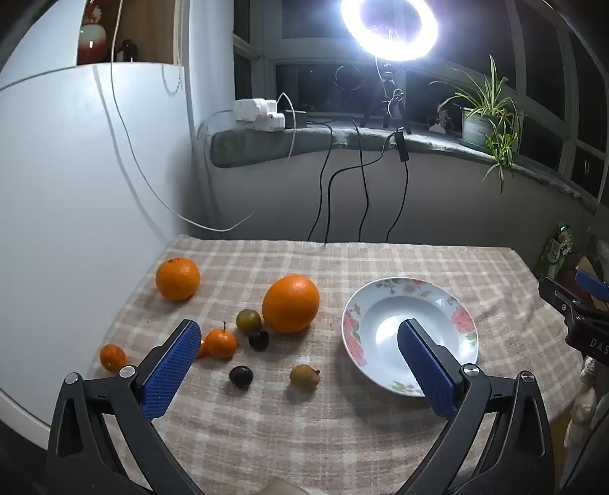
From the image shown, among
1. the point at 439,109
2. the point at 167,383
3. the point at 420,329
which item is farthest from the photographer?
the point at 439,109

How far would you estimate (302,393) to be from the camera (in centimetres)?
21.5

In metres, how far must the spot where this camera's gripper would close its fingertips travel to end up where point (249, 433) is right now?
0.157

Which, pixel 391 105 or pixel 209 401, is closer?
pixel 209 401

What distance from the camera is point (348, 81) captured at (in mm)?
974

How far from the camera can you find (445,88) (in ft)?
2.776

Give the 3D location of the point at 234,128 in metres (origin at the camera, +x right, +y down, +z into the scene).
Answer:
(-0.159, -0.302, 0.493)

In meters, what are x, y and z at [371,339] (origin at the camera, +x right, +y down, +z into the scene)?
(0.086, 0.103, 0.260)

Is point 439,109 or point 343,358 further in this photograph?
point 439,109

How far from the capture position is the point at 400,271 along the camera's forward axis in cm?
37.4

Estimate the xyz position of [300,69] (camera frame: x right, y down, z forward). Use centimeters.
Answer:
(-0.1, -96.8, 95.4)

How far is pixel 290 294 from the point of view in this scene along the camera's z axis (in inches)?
10.22

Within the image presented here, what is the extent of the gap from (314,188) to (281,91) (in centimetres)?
88.7

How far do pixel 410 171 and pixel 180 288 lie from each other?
0.521 m

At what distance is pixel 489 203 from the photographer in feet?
1.575

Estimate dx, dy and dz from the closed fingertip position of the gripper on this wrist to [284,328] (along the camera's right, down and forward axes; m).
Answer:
(-0.017, 0.052, 0.130)

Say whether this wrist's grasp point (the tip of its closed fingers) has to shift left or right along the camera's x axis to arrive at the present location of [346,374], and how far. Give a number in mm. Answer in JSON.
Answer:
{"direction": "right", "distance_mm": 51}

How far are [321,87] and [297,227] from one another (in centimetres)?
92.1

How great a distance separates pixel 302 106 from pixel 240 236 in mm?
890

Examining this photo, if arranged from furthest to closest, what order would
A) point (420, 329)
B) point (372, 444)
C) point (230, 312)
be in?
point (230, 312) → point (372, 444) → point (420, 329)

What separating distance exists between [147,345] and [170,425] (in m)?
0.123

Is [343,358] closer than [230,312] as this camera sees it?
Yes

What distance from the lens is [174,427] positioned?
0.554 ft

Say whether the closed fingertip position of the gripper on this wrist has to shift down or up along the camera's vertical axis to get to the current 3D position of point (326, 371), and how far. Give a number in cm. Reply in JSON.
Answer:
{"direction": "down", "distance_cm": 9.7}

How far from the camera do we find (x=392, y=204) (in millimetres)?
531

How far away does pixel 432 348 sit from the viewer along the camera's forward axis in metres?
0.075

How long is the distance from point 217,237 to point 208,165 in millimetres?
211
